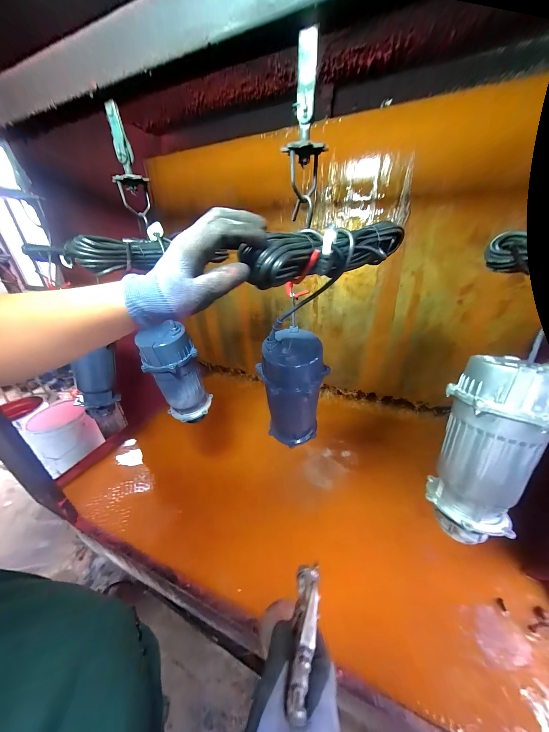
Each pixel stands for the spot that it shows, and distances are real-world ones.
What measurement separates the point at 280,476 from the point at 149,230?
1152mm

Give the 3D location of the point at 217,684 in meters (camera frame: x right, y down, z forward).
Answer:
(-0.211, 1.178, 0.881)

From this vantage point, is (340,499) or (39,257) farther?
(340,499)

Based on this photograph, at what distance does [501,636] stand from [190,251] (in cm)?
126.9

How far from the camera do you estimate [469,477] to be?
0.45 meters

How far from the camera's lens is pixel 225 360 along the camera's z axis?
1741 mm

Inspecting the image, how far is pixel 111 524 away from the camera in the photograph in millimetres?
1033

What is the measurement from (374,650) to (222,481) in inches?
31.47

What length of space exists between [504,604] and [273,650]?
3.306 feet

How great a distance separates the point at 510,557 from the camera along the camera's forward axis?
2.743 feet

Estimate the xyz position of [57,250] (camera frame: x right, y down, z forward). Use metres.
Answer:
(-0.674, -0.358, 0.741)

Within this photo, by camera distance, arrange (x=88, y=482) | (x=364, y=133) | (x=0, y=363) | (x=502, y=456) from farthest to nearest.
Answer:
(x=88, y=482) → (x=364, y=133) → (x=502, y=456) → (x=0, y=363)

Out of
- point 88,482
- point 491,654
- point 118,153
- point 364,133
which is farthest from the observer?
point 88,482

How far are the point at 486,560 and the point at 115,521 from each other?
146.6 centimetres

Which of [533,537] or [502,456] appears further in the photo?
[533,537]

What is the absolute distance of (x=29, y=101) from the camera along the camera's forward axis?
0.49 meters

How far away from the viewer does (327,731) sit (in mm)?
210

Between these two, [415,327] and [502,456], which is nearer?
[502,456]

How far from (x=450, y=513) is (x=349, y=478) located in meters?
0.78

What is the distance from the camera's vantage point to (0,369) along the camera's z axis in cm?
27.6

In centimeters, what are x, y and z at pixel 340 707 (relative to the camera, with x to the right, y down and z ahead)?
(23.8, 123.0, 85.8)

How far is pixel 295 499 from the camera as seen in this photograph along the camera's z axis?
1.15m

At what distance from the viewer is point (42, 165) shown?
3.219 ft
